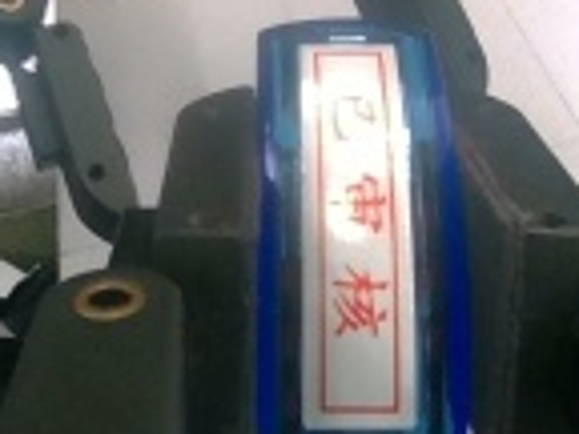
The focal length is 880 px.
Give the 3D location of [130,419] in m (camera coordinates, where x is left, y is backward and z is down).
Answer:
(0.010, -0.057, 0.013)

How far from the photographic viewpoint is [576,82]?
345mm

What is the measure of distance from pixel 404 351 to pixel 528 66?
296 mm

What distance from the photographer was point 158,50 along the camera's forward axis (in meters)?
0.381

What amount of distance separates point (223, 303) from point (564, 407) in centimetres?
3.1

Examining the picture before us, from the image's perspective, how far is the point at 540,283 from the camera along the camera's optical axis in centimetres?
7.3

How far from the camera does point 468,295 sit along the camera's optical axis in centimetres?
8.1

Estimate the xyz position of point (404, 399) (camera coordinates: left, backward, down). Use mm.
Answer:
(-10, -80, 16)

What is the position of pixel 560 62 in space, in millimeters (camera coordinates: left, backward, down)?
(-110, -352, -63)

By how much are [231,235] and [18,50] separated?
0.101 metres

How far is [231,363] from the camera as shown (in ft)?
0.248

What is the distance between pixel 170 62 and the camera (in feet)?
1.232

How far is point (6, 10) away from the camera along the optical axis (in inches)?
6.11

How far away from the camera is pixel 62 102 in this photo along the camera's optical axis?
15.2 centimetres

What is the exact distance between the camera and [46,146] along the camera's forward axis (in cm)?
15.3

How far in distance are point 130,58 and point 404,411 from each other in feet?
1.059
